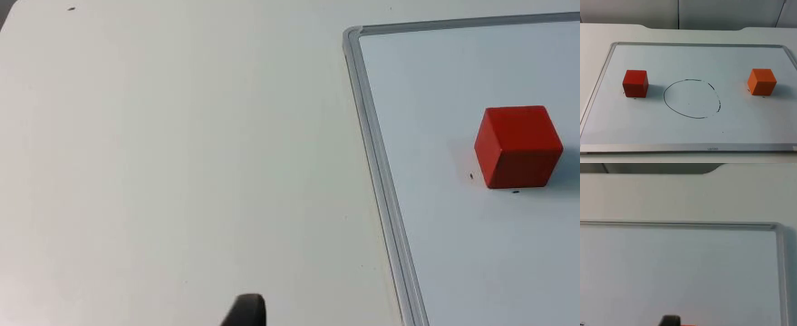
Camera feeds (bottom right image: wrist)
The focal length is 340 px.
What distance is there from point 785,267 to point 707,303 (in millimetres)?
135

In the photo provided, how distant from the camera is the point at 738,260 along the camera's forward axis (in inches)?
21.17

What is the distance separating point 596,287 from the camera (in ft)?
1.784

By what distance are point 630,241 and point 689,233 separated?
101 mm

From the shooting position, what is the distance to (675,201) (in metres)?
0.615

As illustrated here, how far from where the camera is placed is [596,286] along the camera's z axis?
21.46 inches

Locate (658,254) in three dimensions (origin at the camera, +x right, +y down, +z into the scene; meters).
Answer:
(-0.049, 0.017, 0.560)

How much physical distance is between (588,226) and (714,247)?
8.98 inches

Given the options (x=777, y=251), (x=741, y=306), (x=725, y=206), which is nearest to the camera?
(x=741, y=306)

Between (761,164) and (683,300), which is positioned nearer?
(683,300)

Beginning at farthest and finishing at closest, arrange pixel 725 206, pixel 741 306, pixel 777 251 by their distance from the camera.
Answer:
pixel 725 206 → pixel 777 251 → pixel 741 306

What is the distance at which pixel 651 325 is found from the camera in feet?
1.651

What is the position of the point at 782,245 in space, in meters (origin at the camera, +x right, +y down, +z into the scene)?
(0.151, 0.002, 0.541)

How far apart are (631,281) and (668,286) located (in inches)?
2.46

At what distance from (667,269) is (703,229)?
9.4 centimetres

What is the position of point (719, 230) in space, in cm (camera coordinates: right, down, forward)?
(5.2, -2.3, 56.9)

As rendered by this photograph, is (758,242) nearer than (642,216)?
Yes

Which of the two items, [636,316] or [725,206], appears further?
[725,206]

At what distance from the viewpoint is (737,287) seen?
516 millimetres

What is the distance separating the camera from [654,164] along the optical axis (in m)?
0.714

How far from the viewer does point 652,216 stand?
60.5cm

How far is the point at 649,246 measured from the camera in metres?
0.570

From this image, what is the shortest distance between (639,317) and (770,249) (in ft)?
0.762
